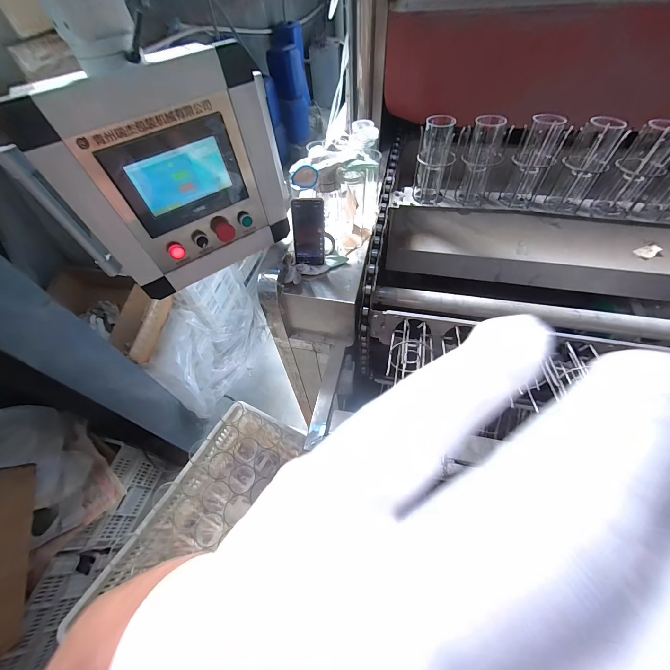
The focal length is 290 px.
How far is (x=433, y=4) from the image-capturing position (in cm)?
85.0

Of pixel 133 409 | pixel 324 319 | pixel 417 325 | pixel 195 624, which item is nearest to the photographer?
pixel 195 624

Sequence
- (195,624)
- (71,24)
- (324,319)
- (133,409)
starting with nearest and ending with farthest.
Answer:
1. (195,624)
2. (71,24)
3. (324,319)
4. (133,409)

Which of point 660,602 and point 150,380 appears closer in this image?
point 660,602

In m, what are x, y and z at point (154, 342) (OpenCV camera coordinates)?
(-0.872, 0.038, 1.405)

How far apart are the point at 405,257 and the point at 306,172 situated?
50.9cm

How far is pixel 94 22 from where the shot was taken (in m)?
0.399

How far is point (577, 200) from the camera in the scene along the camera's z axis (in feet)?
2.484

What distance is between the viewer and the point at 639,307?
0.923 meters

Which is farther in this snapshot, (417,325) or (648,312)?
(648,312)

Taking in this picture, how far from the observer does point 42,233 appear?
1294mm

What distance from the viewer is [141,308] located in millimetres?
1435

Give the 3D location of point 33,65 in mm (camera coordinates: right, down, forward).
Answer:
(-876, -783, 843)

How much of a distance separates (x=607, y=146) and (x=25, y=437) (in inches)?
84.81

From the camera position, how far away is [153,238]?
54.7 centimetres

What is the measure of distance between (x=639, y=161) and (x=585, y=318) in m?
0.375

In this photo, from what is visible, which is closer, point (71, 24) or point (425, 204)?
point (71, 24)

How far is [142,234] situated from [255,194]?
0.768 ft

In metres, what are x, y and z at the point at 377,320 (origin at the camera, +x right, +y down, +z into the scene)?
(0.105, -0.036, 0.710)

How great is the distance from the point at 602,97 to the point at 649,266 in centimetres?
53.6

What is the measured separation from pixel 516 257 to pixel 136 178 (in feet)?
3.280

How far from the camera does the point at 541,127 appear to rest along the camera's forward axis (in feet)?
2.214

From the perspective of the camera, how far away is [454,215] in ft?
3.583
